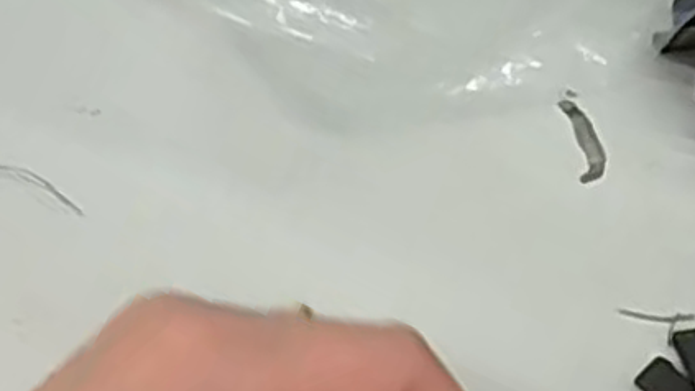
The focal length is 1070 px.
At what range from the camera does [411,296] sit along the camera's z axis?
278mm

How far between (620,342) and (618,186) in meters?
0.052

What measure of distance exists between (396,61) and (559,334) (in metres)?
0.104

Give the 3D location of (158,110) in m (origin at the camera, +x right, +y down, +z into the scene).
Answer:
(-0.055, -0.024, 0.310)

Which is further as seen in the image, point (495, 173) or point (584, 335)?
point (495, 173)

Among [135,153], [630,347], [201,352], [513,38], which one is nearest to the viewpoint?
[201,352]

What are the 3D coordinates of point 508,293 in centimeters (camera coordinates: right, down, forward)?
(4.2, 2.6, 28.1)

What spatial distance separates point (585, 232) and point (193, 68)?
0.409 ft

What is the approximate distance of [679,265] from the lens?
0.939 feet

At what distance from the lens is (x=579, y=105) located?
322mm

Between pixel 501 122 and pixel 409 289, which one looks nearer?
pixel 409 289

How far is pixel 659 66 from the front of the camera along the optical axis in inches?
12.82

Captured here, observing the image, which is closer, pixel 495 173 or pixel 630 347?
pixel 630 347

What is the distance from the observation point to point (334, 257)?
28.1 centimetres

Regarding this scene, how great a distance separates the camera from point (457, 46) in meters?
0.337

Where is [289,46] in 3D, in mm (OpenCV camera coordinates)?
(-18, -46, 333)

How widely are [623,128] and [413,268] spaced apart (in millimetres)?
83

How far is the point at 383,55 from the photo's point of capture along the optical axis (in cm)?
33.5

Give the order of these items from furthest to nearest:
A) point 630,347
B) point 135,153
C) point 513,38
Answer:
point 513,38 → point 135,153 → point 630,347

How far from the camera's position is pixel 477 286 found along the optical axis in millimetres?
282

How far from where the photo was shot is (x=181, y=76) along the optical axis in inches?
12.57

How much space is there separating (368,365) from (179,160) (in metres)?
0.127
